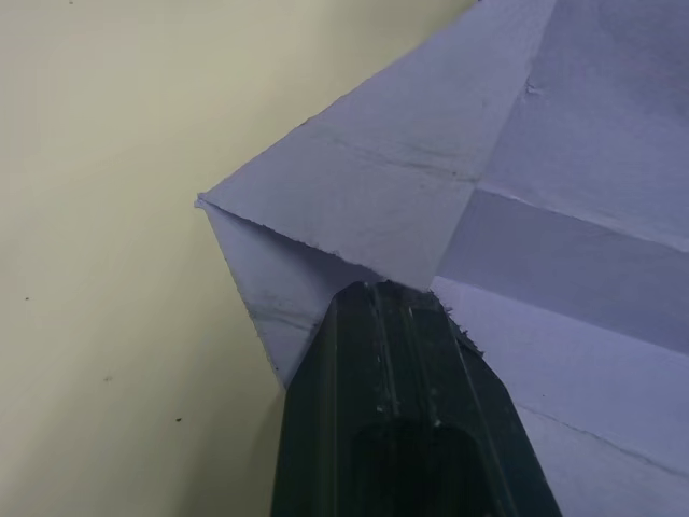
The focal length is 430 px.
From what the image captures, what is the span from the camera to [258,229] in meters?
0.092

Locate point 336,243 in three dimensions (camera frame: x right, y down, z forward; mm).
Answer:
(-2, -3, 86)

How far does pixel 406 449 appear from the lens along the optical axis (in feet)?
0.186

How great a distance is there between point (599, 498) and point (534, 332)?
0.113 ft

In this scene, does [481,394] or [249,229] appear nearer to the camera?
[481,394]

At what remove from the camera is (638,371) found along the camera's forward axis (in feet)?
0.323

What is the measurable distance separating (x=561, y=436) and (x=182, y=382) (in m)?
0.082

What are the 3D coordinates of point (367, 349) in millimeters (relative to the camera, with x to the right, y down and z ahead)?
(3, 14, 65)

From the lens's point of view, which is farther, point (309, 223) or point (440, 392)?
point (309, 223)

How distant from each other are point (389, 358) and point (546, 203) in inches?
2.07

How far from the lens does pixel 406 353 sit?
0.212 feet

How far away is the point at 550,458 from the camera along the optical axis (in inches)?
3.34

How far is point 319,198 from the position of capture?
90mm

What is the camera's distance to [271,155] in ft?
0.320

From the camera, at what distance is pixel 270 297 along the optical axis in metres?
0.086

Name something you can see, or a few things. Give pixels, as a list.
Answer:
- paper [539,163]

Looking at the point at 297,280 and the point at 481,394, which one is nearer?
the point at 481,394
